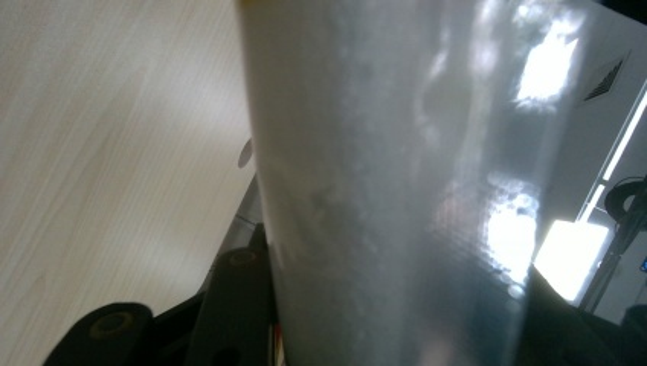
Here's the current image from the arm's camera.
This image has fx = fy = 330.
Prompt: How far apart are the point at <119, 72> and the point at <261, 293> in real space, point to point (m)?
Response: Approximately 0.186m

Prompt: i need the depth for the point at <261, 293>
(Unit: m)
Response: Approximately 0.067m

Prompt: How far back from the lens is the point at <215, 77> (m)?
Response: Approximately 0.300m

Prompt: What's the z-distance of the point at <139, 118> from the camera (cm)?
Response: Approximately 22.8cm

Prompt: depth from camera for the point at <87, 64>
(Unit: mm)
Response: Approximately 170mm

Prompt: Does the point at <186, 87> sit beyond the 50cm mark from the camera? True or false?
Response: False

